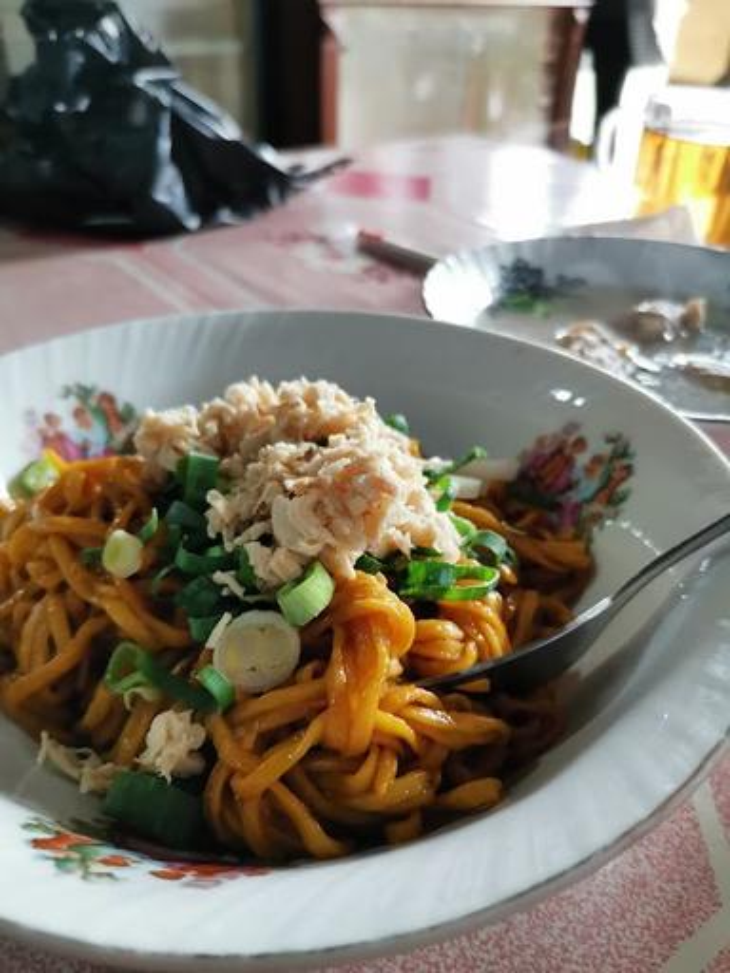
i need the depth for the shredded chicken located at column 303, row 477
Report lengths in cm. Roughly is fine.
I'd say 33 cm.
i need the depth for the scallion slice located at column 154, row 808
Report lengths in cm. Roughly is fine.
I'd say 32 cm.
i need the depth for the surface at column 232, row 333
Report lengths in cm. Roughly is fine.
I'd say 45 cm.
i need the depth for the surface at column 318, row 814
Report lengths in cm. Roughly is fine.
I'd say 32 cm.
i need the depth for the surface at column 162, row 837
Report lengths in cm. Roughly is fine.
I'd say 32 cm.
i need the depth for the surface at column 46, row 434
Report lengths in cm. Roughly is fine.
I'd say 42 cm.
